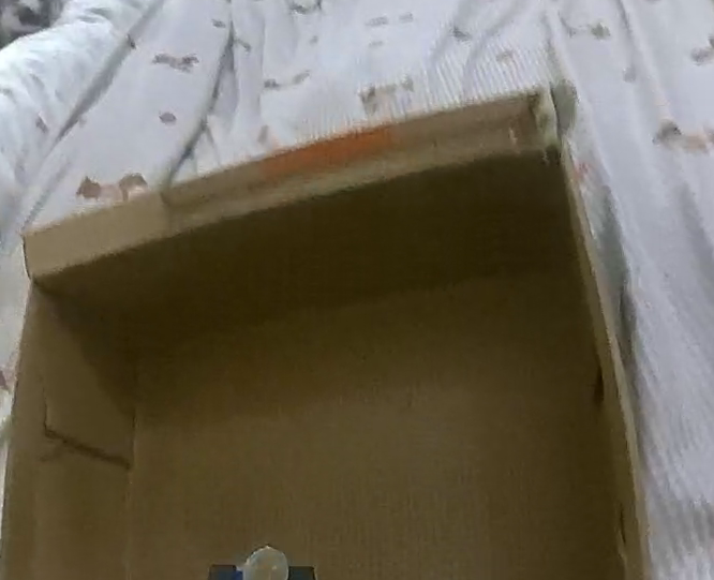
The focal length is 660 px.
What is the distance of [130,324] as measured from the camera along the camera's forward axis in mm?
395

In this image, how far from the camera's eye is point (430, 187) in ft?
0.970

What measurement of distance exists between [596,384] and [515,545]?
0.089 metres

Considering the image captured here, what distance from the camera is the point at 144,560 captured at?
34.9 cm

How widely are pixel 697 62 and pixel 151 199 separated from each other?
533mm

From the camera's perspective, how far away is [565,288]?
34.9 centimetres

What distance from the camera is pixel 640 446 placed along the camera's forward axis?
304 mm

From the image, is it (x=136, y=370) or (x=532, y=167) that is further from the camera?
(x=136, y=370)

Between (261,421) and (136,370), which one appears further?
(136,370)

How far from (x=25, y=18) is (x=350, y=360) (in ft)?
3.345

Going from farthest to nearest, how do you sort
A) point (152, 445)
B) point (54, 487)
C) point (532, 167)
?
1. point (152, 445)
2. point (54, 487)
3. point (532, 167)

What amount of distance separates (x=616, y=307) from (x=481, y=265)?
0.093 meters

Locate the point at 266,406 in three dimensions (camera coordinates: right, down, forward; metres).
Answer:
(-0.052, 0.067, 0.375)

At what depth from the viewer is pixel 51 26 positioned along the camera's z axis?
3.445ft

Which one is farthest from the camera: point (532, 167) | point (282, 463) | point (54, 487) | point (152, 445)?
point (152, 445)

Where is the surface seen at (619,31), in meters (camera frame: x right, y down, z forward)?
(0.308, -0.310, 0.686)

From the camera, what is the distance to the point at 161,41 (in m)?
0.967

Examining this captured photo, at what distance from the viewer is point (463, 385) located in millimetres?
344

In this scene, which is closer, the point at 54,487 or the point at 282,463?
the point at 54,487

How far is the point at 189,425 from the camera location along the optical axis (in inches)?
15.23

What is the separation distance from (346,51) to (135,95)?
11.43 inches

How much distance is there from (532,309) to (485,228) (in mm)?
58

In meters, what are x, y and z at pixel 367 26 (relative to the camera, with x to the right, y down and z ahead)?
(0.025, -0.390, 0.920)
